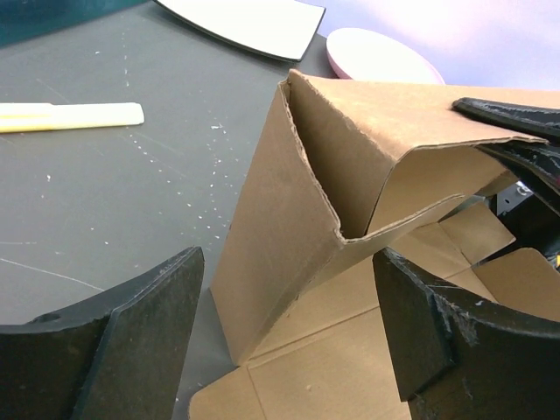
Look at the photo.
[request] Looking at this frame, should the TCP go left to align with the yellow highlighter at x=18, y=117? Answer yes or no.
[reply] yes
[request] Is the target, the paper box at x=362, y=164, left or right of where the fingers are?
[reply] right
[request] Camera distance of the paper box at x=362, y=164?
[reply] around 9.9 cm
[request] What's the distance from my viewpoint to the yellow highlighter at x=18, y=117?
[reply] around 28.0 cm
